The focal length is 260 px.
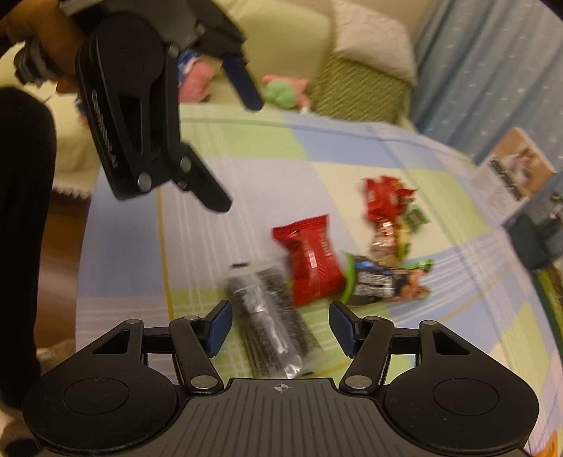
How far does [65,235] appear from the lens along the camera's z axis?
0.82 metres

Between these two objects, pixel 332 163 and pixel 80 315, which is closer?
pixel 80 315

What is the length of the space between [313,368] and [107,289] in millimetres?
141

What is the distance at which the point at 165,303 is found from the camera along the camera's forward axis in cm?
15.7

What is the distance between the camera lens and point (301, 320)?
15.7 cm

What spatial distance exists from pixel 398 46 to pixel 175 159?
132.6 cm

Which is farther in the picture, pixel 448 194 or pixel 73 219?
pixel 73 219

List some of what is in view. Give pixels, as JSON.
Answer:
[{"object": "dark clear-wrapped packet", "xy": [269, 316]}]

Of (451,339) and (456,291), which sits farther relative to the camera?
(456,291)

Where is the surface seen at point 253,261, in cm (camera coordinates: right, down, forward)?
(-1.9, 1.3, 19.6)

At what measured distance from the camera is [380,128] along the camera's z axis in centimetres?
44.4

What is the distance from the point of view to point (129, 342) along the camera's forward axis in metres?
0.07

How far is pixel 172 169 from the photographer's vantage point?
0.11 m

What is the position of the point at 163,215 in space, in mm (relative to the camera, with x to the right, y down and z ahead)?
(-92, -22, 195)

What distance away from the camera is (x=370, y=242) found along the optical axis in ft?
0.82

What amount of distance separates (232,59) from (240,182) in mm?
114

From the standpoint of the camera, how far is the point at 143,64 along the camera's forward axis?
8.2 cm

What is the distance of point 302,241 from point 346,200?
114mm
